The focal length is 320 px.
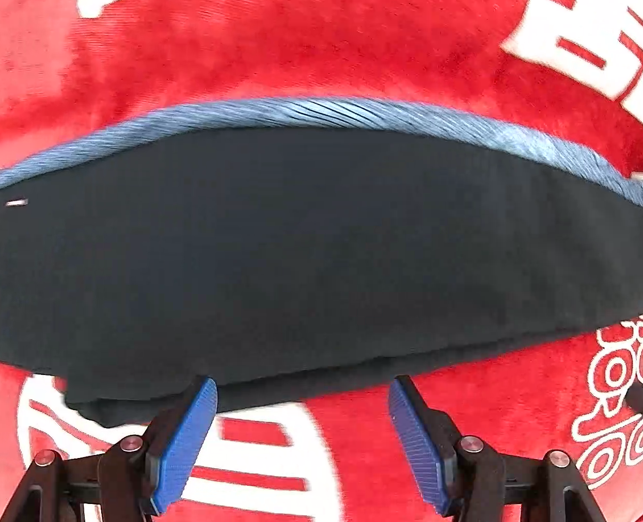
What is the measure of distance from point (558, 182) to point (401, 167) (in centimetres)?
13.3

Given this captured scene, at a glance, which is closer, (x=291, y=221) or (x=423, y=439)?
(x=423, y=439)

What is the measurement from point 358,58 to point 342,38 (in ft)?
0.067

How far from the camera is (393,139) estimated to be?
0.603ft

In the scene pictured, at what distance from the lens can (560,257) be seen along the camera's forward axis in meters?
0.162

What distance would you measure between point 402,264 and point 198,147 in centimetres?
13.9

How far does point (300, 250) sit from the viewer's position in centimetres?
15.5

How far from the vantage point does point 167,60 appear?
19.6 cm

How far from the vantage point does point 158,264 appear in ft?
0.501

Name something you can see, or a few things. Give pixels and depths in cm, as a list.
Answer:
- blue ribbed cloth (351, 113): 19.1 cm
- red blanket (248, 49): 19.5 cm
- black pants (289, 255): 15.4 cm

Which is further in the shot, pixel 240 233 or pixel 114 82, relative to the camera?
pixel 114 82

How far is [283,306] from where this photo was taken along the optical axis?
145mm

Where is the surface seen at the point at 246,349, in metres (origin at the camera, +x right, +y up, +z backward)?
(-0.034, -0.040, -0.138)

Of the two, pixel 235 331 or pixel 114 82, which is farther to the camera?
pixel 114 82

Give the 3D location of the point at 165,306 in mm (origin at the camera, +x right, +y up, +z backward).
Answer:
(-78, -22, -145)

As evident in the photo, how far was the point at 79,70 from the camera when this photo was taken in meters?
0.176

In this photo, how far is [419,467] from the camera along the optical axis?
7.3 cm

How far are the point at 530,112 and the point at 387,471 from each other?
290 millimetres
